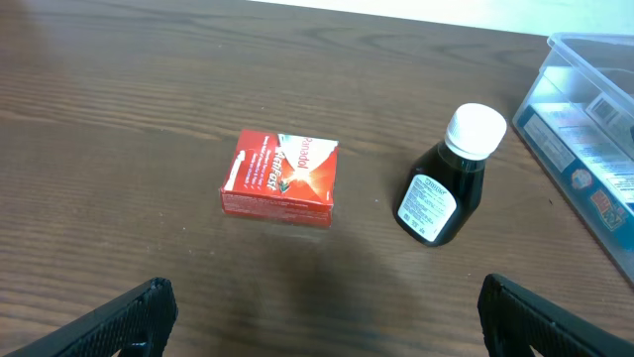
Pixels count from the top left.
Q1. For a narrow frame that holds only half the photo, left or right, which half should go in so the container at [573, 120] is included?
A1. right

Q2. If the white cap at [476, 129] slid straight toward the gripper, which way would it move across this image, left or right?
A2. left

